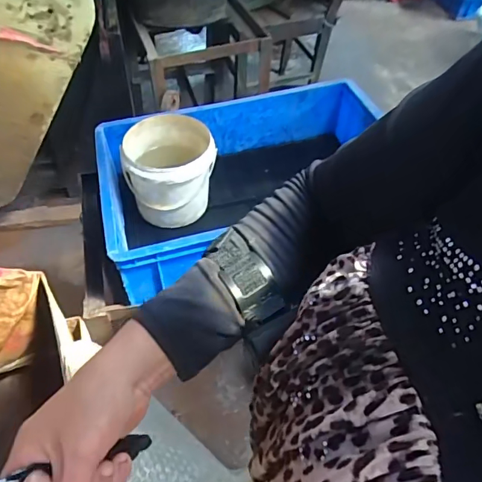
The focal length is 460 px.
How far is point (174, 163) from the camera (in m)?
0.760
